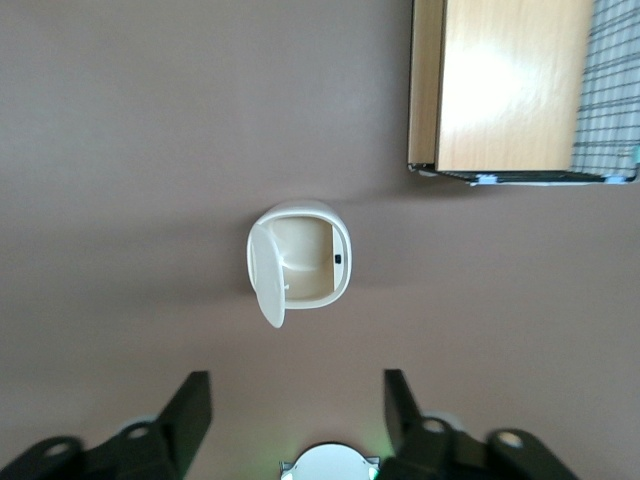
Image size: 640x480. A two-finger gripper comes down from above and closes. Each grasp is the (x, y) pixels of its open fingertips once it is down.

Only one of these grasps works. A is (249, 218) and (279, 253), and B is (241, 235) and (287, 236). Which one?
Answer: B

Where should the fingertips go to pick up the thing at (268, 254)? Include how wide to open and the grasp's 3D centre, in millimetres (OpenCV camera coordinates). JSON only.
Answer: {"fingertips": [[235, 268], [295, 255]], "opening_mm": 80, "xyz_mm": [-77, 28, 506]}

